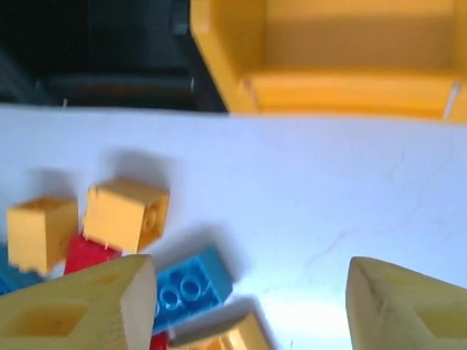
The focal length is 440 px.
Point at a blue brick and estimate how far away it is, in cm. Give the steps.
Location: (194, 287)
Edges: (172, 267), (196, 313)
Span in the image = sqrt((196 - 172)**2 + (313 - 267)**2) = 52 px
True span ~ 3.1 cm
Distance from the camera = focal length * true span / span in the image = 440 * 3.1 / 52 = 26.2 cm
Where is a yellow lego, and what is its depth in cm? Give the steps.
Location: (127, 210)
Edges: (87, 203), (164, 225)
Span in the image = sqrt((164 - 87)**2 + (225 - 203)**2) = 80 px
True span ~ 5.0 cm
Distance from the camera = focal length * true span / span in the image = 440 * 5.0 / 80 = 27.5 cm
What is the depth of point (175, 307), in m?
0.26
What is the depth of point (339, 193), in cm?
24.8
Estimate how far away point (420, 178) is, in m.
0.23
